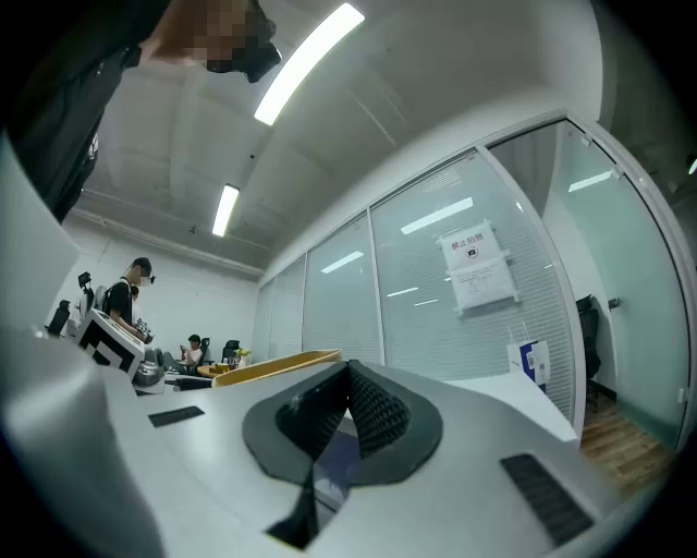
The real-world distance between the spot at (254, 274) and the spot at (304, 202) is approximately 2.1 m.
The real-world distance between the spot at (466, 215) and the spot at (341, 180) is approximately 1.8 m.
The real-world distance between the spot at (389, 352) and the spot at (266, 279) is approximately 3.2 m.
In the depth comparison of the spot at (266, 279) and the spot at (466, 215), the closer one is the spot at (466, 215).
Seen from the camera, the spot at (254, 274) lies further off than the spot at (415, 325) by about 2.6 m.
